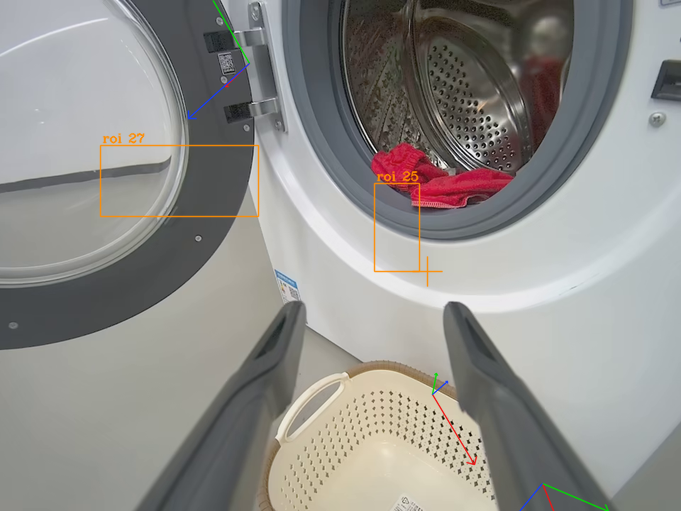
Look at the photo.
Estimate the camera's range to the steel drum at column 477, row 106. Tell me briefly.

Estimated at 0.577m.

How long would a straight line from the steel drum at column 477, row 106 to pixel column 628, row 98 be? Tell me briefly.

Around 0.417m, point to point.

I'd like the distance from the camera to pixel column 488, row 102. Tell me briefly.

It's roughly 0.567m from the lens.

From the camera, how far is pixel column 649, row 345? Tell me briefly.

Pixel column 649, row 345 sits about 0.235m away.

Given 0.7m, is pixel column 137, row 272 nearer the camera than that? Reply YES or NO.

YES

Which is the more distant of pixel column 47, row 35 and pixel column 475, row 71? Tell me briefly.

It would be pixel column 475, row 71.

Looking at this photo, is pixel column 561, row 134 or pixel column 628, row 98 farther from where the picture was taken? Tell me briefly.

I'd go with pixel column 561, row 134.

